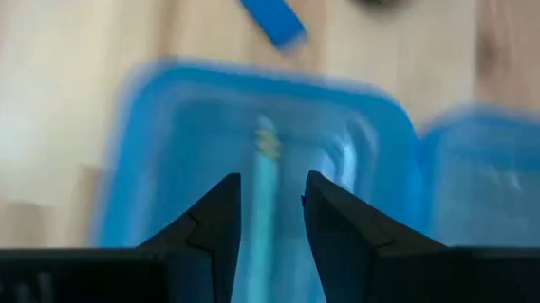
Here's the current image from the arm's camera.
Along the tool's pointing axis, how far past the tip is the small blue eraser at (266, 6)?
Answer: Something like 10.5 centimeters.
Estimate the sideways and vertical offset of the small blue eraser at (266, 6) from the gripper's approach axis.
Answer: It's 0.5 centimeters right and 6.3 centimeters up.
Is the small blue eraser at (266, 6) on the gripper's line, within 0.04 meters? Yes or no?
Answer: no
